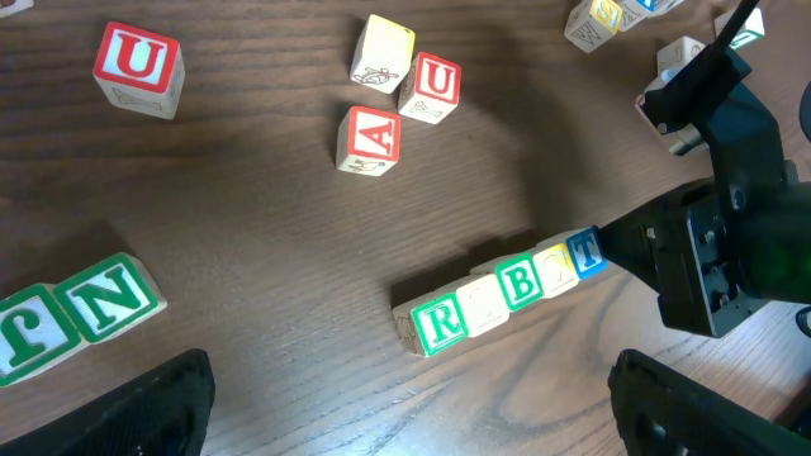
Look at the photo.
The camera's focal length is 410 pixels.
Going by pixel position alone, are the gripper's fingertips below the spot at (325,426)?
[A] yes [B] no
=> B
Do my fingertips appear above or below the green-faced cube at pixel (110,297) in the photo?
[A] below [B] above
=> A
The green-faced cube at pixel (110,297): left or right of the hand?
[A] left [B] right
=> A
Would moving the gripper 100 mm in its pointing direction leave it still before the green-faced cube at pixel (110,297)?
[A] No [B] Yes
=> A
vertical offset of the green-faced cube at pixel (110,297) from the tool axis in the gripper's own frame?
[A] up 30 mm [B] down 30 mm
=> B
